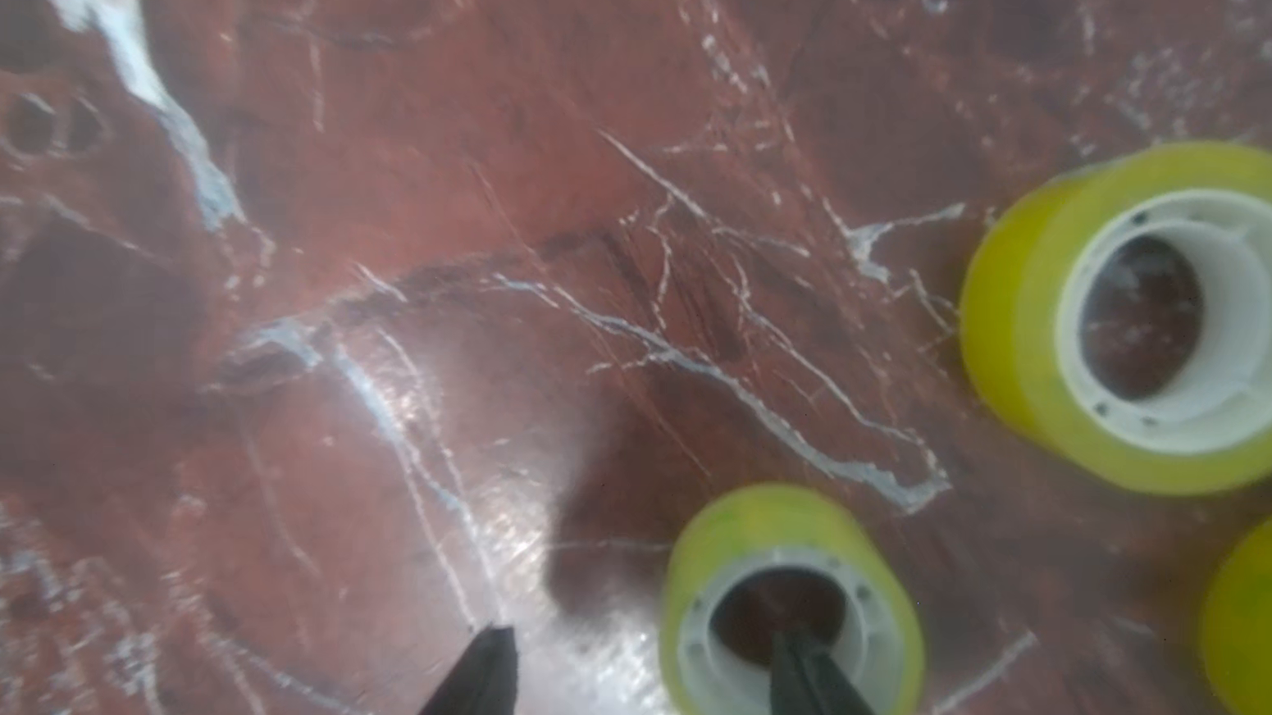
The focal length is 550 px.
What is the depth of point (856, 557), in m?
0.093
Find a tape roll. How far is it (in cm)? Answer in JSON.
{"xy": [1269, 237], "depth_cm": 8.0}
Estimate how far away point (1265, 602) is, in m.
0.091
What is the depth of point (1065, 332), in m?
0.084
